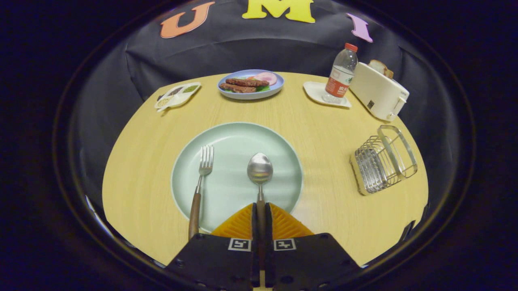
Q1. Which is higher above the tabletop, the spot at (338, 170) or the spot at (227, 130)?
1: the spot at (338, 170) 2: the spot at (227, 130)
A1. 2

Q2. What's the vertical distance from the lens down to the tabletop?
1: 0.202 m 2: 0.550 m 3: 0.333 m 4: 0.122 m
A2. 1

